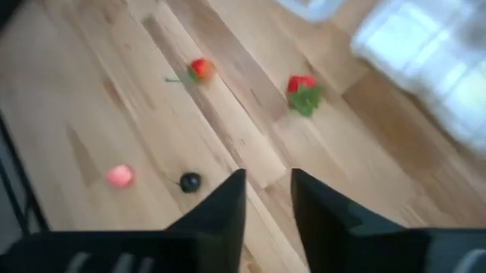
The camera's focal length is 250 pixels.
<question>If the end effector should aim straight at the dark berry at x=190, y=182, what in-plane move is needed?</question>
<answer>Left by 3.1 inches / down by 3.6 inches.</answer>
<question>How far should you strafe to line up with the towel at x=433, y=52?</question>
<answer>Right by 5.3 inches.</answer>
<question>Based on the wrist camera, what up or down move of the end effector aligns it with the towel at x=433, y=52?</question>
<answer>Up by 2.0 inches.</answer>
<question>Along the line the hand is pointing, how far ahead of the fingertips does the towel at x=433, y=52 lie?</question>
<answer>4.3 inches.</answer>
